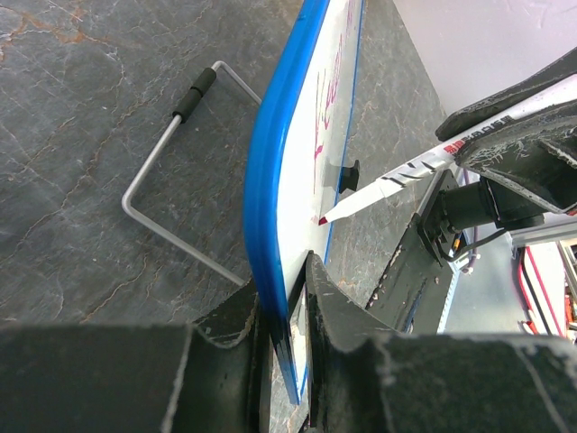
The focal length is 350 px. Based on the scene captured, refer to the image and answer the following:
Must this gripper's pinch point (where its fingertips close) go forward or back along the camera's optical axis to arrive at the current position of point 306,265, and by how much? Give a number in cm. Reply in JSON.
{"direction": "back", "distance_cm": 1.8}

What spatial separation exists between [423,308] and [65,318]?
0.375 metres

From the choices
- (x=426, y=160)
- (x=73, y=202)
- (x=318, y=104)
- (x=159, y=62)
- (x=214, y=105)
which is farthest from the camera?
(x=214, y=105)

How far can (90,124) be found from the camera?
7.95 inches

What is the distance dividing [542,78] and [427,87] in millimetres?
568

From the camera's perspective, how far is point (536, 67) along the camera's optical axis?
621 mm

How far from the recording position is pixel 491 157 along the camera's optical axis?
152 mm

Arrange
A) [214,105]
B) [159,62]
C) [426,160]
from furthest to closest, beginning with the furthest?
[214,105], [159,62], [426,160]

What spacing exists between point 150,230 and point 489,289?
601 millimetres

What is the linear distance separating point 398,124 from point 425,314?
273 millimetres

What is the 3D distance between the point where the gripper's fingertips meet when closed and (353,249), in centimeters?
21.9

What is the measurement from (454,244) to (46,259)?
0.515m

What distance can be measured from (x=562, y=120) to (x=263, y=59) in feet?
0.854

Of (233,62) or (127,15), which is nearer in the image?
(127,15)

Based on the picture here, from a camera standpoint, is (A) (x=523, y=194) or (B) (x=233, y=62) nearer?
(A) (x=523, y=194)

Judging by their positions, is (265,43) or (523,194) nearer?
(523,194)

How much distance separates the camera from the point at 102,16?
0.738ft

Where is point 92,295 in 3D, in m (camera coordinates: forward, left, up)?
(0.180, 0.104, -0.040)

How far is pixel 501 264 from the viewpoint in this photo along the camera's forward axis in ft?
2.325

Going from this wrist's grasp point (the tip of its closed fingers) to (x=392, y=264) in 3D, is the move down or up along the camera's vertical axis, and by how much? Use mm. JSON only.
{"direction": "down", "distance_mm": 35}

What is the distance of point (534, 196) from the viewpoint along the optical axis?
0.172 metres

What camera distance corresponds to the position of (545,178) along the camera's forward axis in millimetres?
175

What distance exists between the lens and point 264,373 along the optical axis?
88mm

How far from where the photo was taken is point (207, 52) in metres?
0.283

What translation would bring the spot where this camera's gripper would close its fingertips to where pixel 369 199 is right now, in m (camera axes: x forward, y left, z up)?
(0.020, -0.038, 0.028)

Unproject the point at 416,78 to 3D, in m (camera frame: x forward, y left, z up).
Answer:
(0.636, -0.221, 0.252)

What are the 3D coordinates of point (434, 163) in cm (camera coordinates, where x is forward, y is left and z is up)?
(15.9, -6.3, 2.4)
